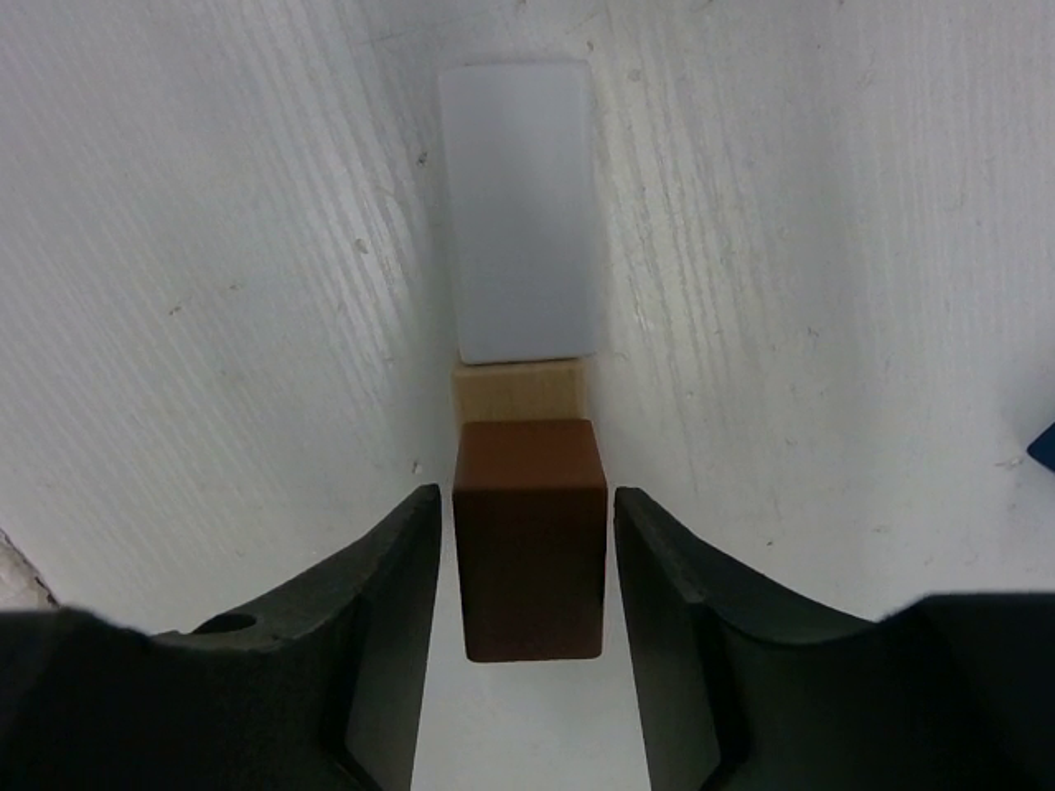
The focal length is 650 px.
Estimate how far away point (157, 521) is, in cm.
17.1
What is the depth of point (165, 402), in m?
0.157
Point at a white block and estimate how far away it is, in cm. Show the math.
Location: (518, 131)
Edges: (513, 65), (533, 357)
Apparent size = √((533 − 513)² + (357 − 65)²) = 293 px
Real size ≈ 6.1 cm
Distance = focal length × real size / apparent size = 650 × 6.1 / 293 = 13.5 cm
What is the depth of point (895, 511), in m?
0.176
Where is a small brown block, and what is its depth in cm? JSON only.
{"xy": [529, 478], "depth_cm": 12.6}
